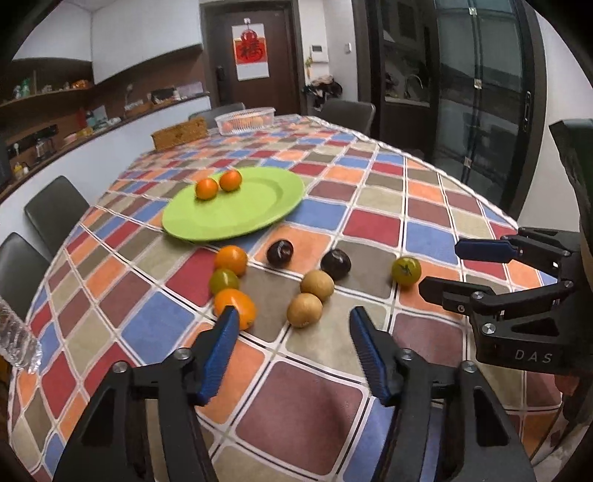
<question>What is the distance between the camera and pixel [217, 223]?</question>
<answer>0.295 m</answer>
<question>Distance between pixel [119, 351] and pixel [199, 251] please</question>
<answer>0.152 m</answer>
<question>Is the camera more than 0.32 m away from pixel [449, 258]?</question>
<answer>no</answer>
